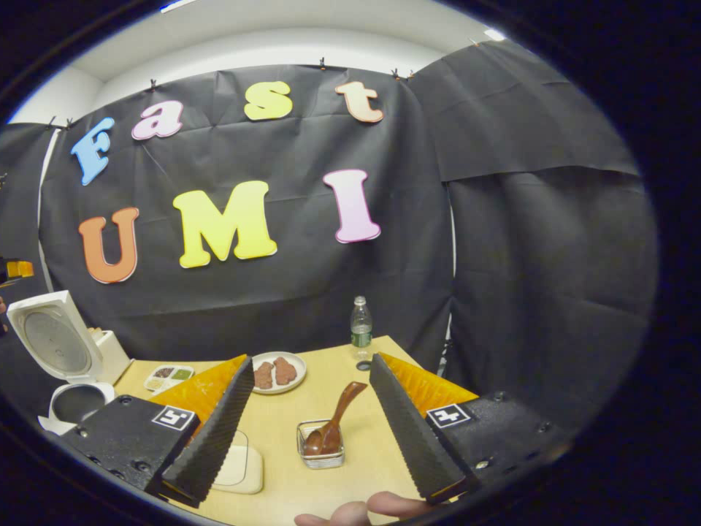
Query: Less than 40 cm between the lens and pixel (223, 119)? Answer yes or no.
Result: No.
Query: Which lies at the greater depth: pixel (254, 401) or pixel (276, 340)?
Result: Pixel (276, 340).
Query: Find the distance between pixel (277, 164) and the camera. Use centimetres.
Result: About 76.8 cm.
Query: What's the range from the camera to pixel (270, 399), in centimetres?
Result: About 46.6 cm.
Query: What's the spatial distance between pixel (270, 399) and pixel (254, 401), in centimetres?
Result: About 4.2 cm.
